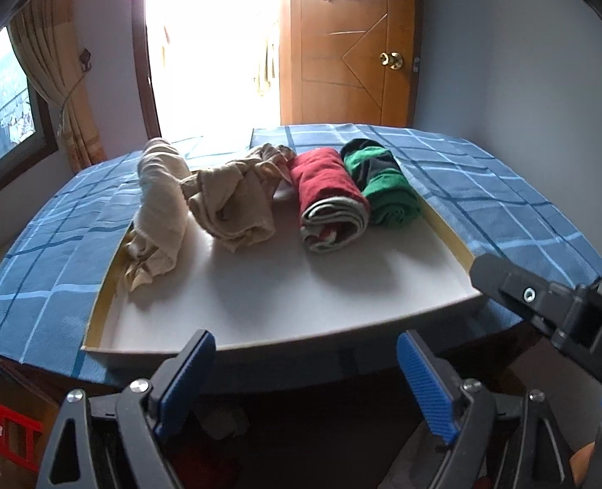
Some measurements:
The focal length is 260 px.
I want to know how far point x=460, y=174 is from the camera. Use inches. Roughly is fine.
It's 16 inches away.
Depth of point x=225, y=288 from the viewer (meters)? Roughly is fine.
Roughly 0.21 meters from the viewpoint.
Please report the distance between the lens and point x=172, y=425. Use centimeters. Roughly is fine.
6 centimeters or so.
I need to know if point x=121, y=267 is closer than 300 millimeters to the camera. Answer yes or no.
yes
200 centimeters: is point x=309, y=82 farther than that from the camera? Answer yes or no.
no
